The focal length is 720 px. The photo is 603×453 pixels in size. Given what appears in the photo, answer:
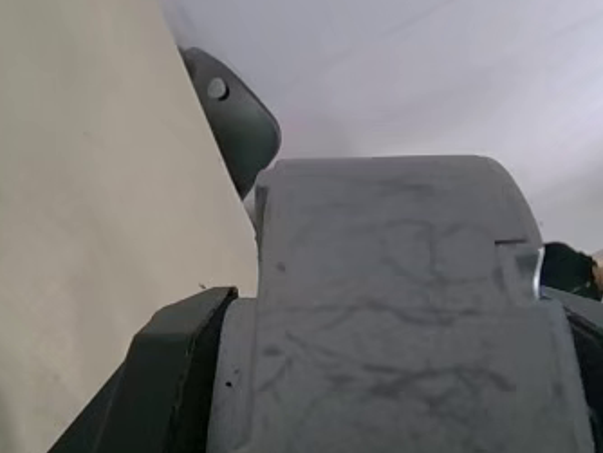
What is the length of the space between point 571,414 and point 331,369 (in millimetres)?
23

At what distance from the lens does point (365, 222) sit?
0.09 m

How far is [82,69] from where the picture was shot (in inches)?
15.97

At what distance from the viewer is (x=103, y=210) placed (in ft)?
1.14

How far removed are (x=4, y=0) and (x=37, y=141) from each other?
0.283 feet

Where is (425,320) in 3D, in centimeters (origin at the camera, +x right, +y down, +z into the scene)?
(1.3, 1.0, 7.4)

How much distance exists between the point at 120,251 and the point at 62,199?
0.04 m

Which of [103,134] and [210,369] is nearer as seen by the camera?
[210,369]

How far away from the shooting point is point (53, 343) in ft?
0.84

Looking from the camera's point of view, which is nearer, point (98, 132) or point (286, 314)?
point (286, 314)

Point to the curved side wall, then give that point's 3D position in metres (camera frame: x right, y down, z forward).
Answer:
(398, 428), at (0.009, 0.019, 0.066)

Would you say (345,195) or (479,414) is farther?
(345,195)

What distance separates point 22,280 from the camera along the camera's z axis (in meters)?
0.26

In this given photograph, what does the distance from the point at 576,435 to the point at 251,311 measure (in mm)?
41

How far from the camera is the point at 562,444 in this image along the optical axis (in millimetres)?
65

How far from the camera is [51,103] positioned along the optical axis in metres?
0.35

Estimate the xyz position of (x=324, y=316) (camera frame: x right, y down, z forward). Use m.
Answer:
(0.002, 0.010, 0.075)

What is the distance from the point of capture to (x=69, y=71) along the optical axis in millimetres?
388
